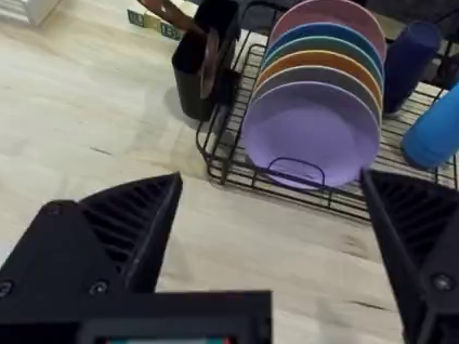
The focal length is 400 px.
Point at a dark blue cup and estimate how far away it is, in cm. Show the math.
Location: (414, 50)
Opposite edges: (387, 55), (420, 76)
Apparent span = sqrt((420 - 387)^2 + (76 - 55)^2) = 39 px
Physical span ≈ 5.6 cm
Distance from the camera = focal length * physical span / apparent span = 400 * 5.6 / 39 = 57.4 cm
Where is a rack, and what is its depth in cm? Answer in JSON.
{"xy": [233, 170], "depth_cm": 56.3}
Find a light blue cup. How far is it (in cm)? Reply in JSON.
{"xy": [445, 127], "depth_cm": 54.4}
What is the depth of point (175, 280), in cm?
47.2
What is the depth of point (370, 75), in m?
0.489
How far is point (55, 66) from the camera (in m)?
0.606
